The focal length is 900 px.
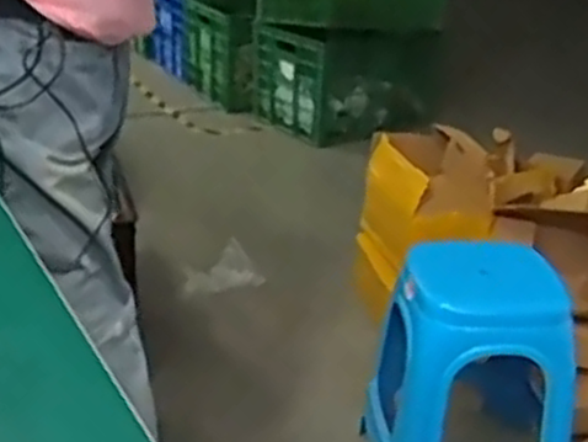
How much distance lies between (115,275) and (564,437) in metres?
0.886

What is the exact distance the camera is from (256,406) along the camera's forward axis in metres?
2.055

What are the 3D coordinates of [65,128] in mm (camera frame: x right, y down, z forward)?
(-302, -121, 1224)

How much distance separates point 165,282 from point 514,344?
846 mm

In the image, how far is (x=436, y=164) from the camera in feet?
7.716

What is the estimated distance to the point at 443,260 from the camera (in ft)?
5.474

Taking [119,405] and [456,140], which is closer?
[119,405]

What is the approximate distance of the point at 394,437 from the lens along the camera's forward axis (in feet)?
5.358

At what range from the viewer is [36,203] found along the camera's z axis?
4.018 feet

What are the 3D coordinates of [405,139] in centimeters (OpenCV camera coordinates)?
(28.7, -20.9, 233.2)

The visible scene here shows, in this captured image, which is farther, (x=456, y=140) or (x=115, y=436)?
(x=456, y=140)

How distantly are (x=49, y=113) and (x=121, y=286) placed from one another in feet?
0.871

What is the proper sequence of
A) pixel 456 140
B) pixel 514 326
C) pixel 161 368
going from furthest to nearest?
pixel 456 140
pixel 161 368
pixel 514 326

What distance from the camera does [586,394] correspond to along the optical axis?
1.938 m

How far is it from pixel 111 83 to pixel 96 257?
0.793ft

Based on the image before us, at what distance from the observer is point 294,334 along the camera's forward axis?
7.094 feet

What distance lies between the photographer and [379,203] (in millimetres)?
2313

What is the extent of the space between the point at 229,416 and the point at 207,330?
0.205 meters

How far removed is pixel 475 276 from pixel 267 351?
652 mm

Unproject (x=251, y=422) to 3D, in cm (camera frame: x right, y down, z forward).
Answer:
(-9.6, 45.7, 203.0)

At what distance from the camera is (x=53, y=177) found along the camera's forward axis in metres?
1.219

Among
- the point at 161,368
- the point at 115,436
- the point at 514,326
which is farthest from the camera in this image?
the point at 161,368

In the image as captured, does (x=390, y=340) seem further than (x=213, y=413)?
No
